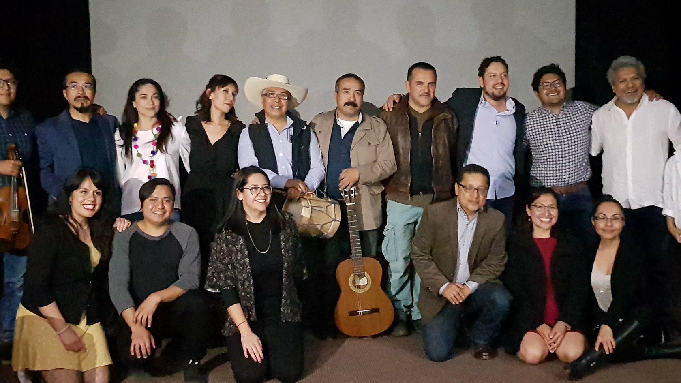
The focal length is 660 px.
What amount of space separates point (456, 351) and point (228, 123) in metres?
1.67

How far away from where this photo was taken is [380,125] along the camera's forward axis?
137 inches

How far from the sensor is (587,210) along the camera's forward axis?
3404mm

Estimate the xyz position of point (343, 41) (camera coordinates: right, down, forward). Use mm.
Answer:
(21, -1005, 4378)

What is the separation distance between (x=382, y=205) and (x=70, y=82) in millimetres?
1729

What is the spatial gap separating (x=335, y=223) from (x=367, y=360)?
2.26ft

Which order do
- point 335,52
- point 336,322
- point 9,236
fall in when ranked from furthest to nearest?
1. point 335,52
2. point 336,322
3. point 9,236

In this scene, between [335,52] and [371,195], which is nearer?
[371,195]

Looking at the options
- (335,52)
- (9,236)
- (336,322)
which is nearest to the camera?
(9,236)

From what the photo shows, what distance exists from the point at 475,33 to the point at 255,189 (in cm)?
228

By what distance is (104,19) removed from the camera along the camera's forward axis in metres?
4.28

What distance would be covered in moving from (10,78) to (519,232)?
252 centimetres

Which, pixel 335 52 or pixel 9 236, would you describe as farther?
pixel 335 52

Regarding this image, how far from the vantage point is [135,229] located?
117 inches

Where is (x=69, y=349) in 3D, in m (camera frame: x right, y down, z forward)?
(-1.11, 0.65, 2.74)

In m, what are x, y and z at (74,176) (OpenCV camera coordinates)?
(-1.15, -0.07, 2.90)

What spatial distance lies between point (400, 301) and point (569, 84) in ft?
7.03

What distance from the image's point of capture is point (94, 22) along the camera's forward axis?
4.28 meters

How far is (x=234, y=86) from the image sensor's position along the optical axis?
3437 millimetres

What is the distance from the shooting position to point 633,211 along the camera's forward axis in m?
3.45

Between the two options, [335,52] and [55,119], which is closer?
[55,119]

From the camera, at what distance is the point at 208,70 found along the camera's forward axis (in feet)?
14.2

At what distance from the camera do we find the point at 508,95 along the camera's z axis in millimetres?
4340
